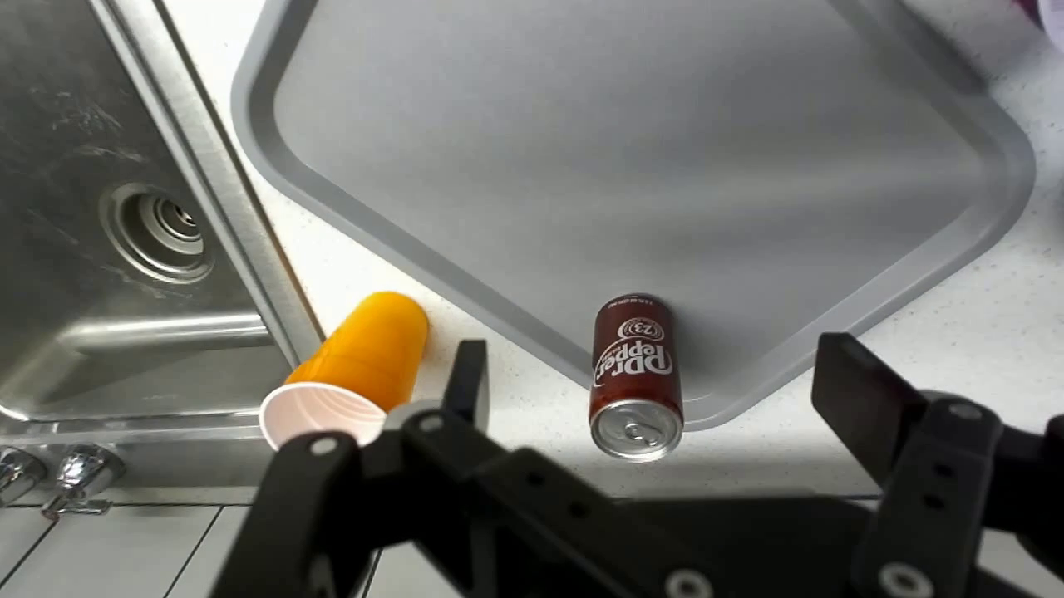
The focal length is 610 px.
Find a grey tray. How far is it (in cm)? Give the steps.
Position in the image: (632, 149)
Edges: (317, 216), (1019, 216)
Size in the image = 1019 - 317 = 702 px
Physical size ~ 43.1 cm
Depth = focal length * physical size / size in the image = 610 * 43.1 / 702 = 37.5 cm
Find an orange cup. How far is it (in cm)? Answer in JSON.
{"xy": [374, 340], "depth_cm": 40.2}
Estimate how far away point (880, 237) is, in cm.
38.1
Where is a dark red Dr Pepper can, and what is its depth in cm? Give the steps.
Position in the image: (636, 353)
Edges: (636, 293), (636, 462)
Size in the image = 462 - 293 = 169 px
Physical size ~ 11.4 cm
Depth = focal length * physical size / size in the image = 610 * 11.4 / 169 = 41.1 cm
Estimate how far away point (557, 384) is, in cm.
49.2
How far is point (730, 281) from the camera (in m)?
0.413
